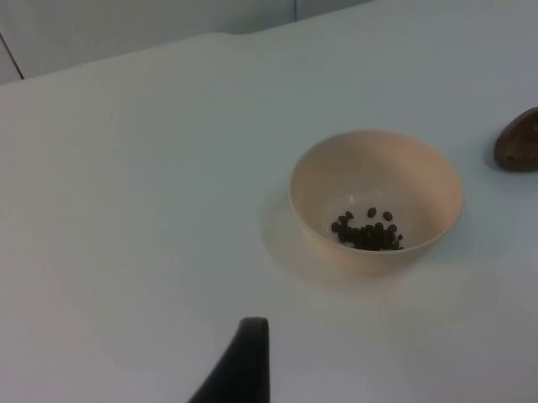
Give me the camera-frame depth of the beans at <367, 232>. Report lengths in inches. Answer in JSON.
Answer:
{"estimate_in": 19.3}
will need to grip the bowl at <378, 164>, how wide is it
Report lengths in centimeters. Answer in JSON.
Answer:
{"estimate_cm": 14.5}
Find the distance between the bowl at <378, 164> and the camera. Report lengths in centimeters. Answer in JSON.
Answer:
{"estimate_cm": 50.2}
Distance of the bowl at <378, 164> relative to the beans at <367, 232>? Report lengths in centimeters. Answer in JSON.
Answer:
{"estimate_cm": 6.9}
